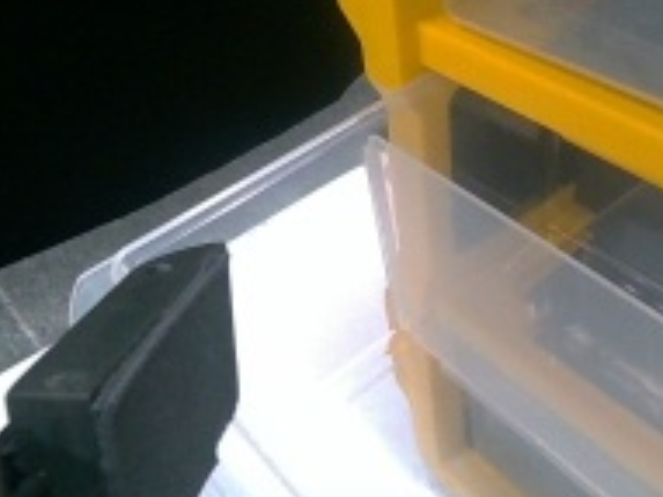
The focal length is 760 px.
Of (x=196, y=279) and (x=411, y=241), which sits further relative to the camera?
(x=411, y=241)

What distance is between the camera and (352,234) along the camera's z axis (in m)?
0.217

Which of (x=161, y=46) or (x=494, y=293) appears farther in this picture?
(x=161, y=46)

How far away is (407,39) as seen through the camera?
0.590ft

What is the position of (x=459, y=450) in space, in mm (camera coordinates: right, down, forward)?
(54, 84, 310)

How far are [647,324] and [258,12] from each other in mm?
966

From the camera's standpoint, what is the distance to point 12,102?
0.949 m

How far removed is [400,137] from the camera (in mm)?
191

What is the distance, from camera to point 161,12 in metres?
0.966

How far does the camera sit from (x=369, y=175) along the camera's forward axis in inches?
7.81

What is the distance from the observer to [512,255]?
0.532ft

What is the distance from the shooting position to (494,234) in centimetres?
16.2

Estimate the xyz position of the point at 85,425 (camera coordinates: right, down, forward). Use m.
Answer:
(-0.021, 0.015, 0.069)

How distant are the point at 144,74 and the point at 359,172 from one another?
86.7 cm

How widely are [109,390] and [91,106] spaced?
99.0cm

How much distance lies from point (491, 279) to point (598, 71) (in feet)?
0.183

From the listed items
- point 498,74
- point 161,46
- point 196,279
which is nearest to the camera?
point 196,279
